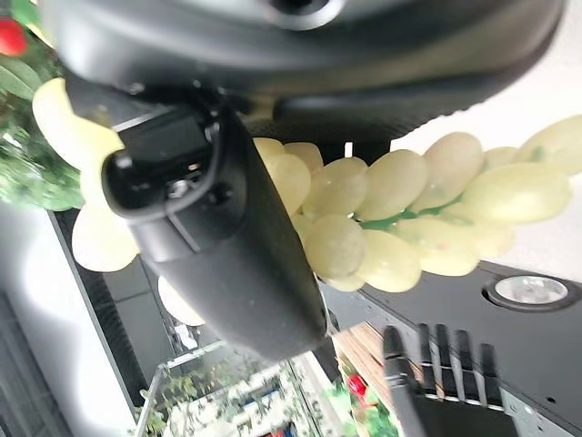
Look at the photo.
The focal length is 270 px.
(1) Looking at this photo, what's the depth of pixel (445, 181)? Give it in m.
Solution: approx. 0.101 m
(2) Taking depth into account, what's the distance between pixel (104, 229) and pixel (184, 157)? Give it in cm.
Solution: approx. 4.5 cm
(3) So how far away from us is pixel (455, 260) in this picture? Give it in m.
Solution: approx. 0.104 m
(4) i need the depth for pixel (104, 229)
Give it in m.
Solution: approx. 0.080 m
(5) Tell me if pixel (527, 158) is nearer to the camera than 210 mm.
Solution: yes
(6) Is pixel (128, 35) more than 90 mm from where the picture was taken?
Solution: no
